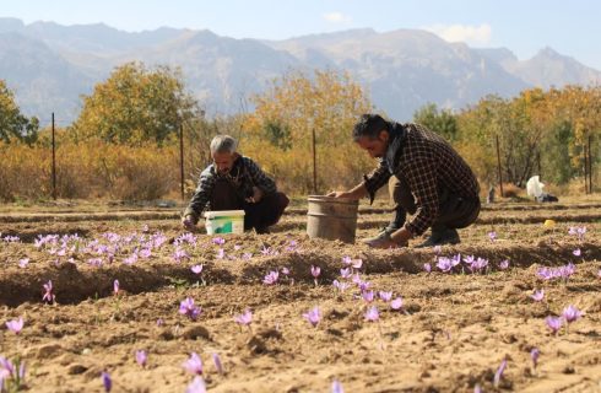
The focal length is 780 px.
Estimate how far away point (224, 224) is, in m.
7.000
